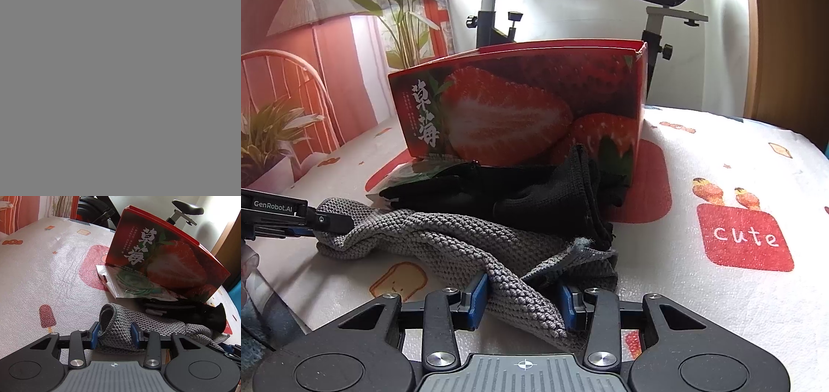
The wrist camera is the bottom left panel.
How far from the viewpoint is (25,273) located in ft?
0.590

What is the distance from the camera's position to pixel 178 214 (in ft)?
2.379

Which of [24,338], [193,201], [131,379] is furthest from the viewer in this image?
[193,201]

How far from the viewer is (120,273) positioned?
0.850 feet

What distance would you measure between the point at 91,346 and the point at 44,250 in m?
0.254

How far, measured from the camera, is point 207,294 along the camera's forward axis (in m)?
0.295

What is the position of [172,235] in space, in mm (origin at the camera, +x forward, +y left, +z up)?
(216, -102, 113)

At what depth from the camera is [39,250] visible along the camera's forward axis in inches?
9.21

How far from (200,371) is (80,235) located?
408mm

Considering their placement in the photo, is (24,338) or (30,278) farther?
(30,278)

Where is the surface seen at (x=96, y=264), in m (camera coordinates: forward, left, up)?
(0.267, 0.051, 0.062)

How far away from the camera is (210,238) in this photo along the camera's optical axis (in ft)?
2.137

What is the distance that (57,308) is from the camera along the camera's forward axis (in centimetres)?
16.4

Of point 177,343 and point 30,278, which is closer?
point 177,343

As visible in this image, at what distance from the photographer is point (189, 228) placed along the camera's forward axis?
0.925 m

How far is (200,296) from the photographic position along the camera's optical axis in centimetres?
30.3

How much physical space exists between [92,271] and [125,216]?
124mm

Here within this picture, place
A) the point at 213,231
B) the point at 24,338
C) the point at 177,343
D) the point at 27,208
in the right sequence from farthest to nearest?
1. the point at 213,231
2. the point at 27,208
3. the point at 24,338
4. the point at 177,343

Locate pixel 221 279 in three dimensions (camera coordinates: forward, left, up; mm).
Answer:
(255, -264, 38)

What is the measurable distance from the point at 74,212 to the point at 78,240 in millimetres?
489

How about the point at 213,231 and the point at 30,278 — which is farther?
the point at 213,231

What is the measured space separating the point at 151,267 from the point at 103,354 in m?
0.203

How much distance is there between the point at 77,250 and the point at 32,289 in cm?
15.6
